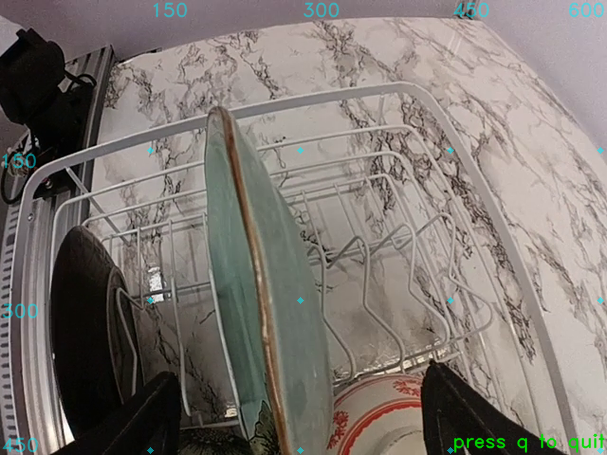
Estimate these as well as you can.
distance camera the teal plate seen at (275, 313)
2.4 in
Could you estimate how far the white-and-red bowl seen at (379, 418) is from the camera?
6.3 in
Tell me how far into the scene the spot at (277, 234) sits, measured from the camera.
3.0 in
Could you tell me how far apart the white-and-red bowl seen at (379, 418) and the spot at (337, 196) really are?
7.9 in
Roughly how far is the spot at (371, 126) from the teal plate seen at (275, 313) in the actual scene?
12.9 in
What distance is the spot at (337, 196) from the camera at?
12.1 in
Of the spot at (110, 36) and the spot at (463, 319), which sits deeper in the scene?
the spot at (110, 36)
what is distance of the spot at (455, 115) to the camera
14.3 in
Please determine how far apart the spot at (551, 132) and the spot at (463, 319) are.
13.0 in
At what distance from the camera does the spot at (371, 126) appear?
13.8 in
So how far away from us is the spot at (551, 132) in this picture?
14.2 in
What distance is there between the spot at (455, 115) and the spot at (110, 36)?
22.1 in
